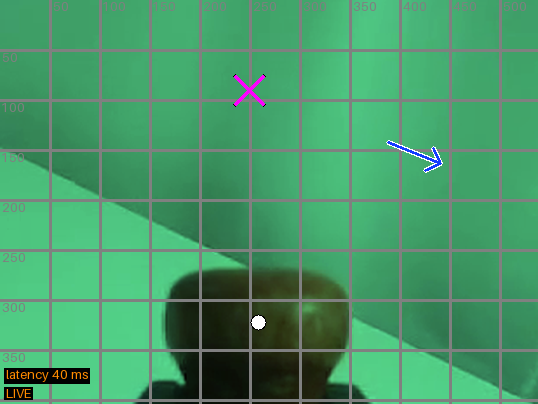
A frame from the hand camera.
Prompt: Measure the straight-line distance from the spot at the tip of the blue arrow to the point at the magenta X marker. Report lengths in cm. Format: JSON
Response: {"result_cm": 18}

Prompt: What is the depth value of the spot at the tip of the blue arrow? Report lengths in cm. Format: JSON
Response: {"result_cm": 67}

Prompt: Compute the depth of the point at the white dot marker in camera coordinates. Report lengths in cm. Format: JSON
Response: {"result_cm": 11}

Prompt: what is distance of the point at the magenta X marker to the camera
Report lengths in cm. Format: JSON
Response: {"result_cm": 74}

